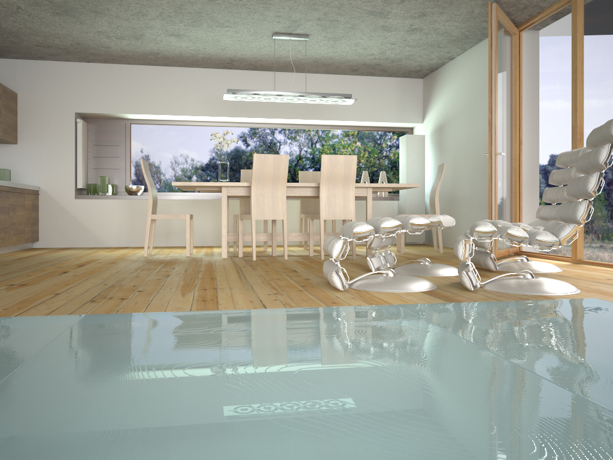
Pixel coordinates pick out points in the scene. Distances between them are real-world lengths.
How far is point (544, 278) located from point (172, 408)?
2.56 meters

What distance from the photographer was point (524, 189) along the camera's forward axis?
5.78 metres

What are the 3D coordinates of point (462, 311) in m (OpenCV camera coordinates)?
(0.71, 0.44, 2.41)

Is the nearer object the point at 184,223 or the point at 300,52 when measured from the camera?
the point at 300,52

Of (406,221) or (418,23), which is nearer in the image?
(406,221)

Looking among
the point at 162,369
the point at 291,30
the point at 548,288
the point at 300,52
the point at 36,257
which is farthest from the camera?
the point at 300,52

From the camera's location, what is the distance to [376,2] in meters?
5.03

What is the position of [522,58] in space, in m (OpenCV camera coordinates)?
(2.33, -1.68, 5.72)

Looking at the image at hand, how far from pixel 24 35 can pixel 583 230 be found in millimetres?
6163

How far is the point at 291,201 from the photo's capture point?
296 inches

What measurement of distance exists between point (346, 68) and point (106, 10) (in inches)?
129

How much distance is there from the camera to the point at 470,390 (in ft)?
4.39

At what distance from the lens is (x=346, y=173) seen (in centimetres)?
519

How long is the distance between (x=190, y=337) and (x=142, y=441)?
0.88 meters

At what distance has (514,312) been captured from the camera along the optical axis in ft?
7.86

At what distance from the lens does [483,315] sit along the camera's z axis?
91.6 inches

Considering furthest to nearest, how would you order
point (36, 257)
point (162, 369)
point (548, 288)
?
point (36, 257) → point (548, 288) → point (162, 369)

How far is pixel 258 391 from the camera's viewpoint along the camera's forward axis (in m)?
1.33

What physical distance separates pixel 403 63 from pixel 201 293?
5.14m

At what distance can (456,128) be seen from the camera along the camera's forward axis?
6809mm

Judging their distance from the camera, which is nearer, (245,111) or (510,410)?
(510,410)

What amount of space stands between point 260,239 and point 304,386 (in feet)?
14.8

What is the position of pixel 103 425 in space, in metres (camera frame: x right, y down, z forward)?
(-0.43, 0.44, 1.12)
